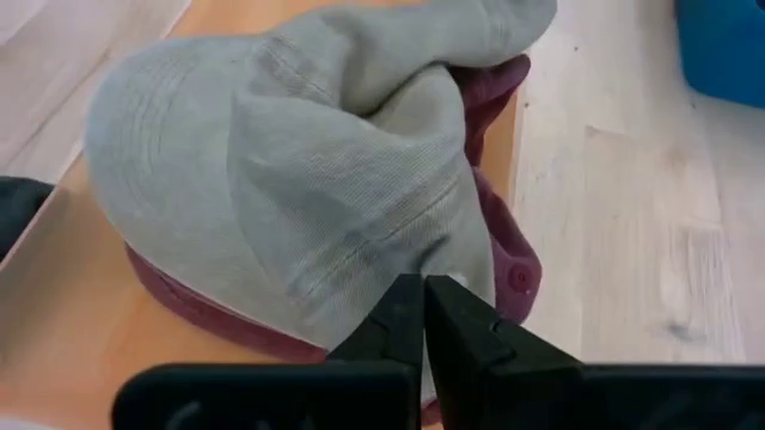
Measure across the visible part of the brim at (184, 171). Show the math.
Physical size ≈ 11.3 cm
Edge pixels: (163, 42), (206, 297)
Apparent size = √((206 - 163)² + (297 - 42)²) = 259 px
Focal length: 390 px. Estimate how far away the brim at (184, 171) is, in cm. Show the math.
Depth = focal length · physical size / apparent size = 390 · 11.3 / 259 = 17.0 cm
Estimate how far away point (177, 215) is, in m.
0.156
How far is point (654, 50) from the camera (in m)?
0.331
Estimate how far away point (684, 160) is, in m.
0.278
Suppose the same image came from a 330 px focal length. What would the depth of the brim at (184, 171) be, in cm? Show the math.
Depth = focal length · physical size / apparent size = 330 · 11.3 / 259 = 14.4 cm
